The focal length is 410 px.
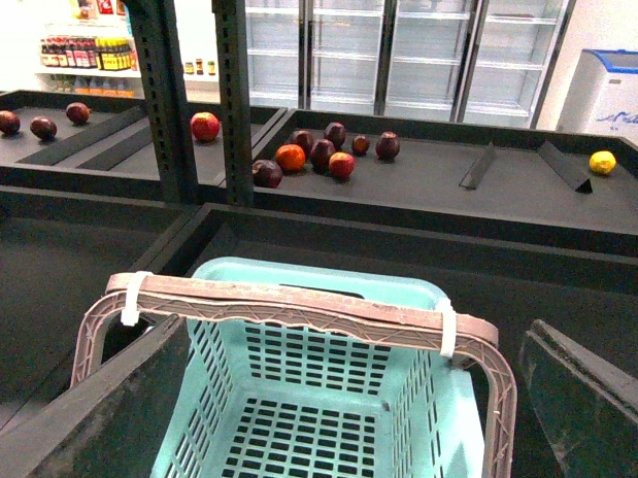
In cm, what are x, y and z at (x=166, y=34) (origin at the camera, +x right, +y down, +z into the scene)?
(-28.4, -38.1, 76.2)

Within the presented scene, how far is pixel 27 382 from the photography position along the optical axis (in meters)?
0.515

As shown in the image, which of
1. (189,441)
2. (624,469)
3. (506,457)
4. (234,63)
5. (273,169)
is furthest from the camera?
(273,169)

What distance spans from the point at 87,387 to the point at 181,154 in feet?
2.921

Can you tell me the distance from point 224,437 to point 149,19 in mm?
689

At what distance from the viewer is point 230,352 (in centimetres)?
54.1

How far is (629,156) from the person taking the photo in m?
1.381

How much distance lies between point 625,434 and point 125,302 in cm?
30.9

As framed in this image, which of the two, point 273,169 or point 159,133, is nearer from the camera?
point 159,133

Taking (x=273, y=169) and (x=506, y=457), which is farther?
(x=273, y=169)

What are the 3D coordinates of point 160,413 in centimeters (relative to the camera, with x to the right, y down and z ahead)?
(-3.4, 3.7, 8.7)

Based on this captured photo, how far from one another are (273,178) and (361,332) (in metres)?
0.900

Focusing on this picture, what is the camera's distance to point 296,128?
1.678 meters

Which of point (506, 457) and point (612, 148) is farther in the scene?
point (612, 148)

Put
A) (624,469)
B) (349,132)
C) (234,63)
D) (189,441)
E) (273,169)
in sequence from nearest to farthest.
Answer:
(624,469), (189,441), (234,63), (273,169), (349,132)

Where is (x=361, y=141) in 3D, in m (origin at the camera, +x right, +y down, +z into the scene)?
(0.145, -0.334, 1.415)

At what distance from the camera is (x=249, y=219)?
87.9 centimetres

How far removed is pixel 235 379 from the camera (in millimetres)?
560

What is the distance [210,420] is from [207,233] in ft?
1.474

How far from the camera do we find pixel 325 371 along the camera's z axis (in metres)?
0.547

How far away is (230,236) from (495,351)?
2.318ft

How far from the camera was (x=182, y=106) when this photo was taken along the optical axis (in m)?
0.859

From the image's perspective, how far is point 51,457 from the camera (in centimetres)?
5.8
